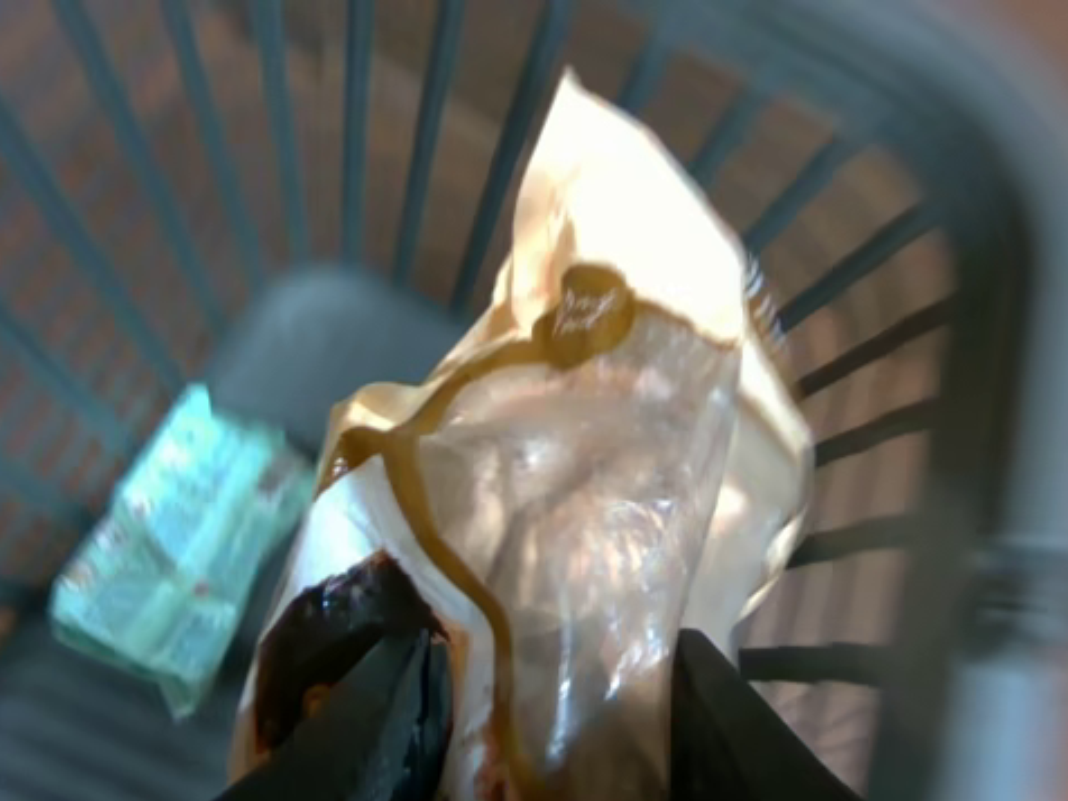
> The basket located at 124,167 is the goal: which vertical direction on screen gets the teal packet there?
up
> Would a finger opening of 90 millimetres be too small for the teal packet? (yes/no)
no
